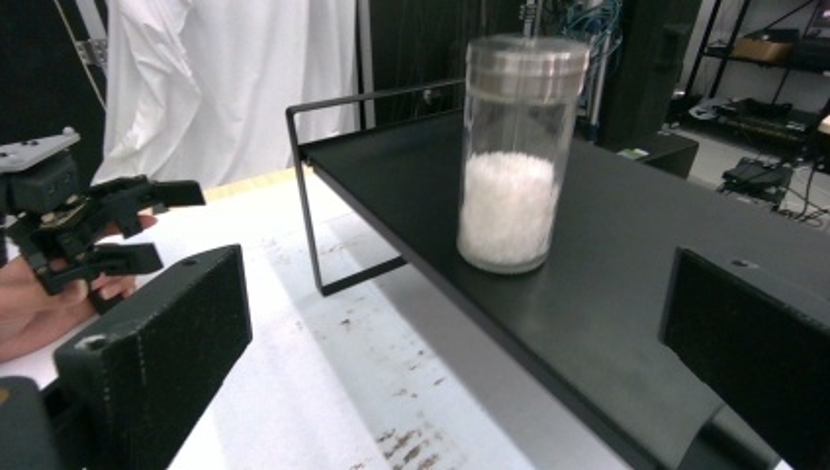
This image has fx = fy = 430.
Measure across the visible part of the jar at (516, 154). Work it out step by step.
True size ≈ 4.3 cm
Edge pixels: (465, 152), (567, 157)
Apparent size = √((567 - 465)² + (157 - 152)²) = 102 px
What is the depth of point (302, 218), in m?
0.537
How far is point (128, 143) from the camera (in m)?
1.538
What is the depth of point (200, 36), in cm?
155.4
